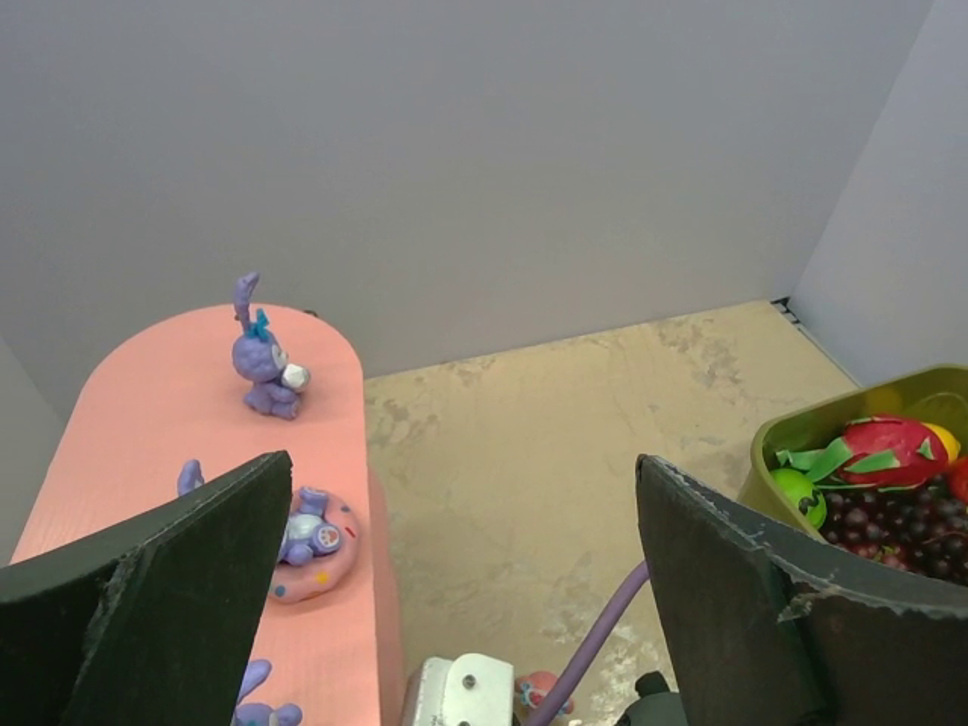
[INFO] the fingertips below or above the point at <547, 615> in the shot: above
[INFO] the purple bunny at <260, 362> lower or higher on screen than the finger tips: higher
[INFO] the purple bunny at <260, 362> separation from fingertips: 23.9 cm
